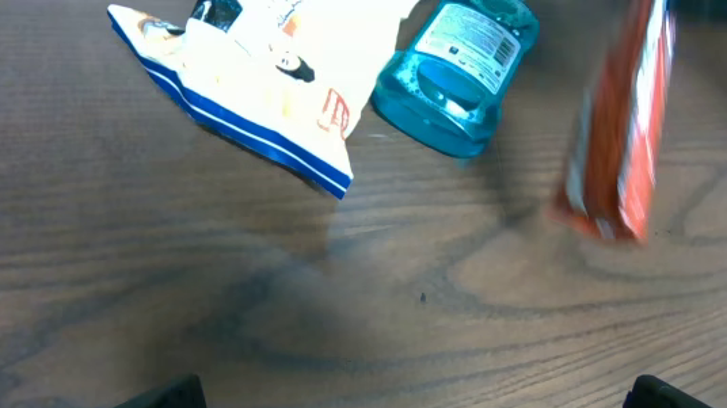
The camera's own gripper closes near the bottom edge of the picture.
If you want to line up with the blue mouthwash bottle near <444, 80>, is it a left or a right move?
Right.
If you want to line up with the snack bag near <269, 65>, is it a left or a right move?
Left.
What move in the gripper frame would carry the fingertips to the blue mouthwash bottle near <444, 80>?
0.018 meters right, 0.045 meters up, 0.205 meters forward.
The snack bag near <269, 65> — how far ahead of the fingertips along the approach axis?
Roughly 0.149 meters.
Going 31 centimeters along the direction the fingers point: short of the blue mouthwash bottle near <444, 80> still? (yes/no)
No.
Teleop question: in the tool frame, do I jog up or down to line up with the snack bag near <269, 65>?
Up.
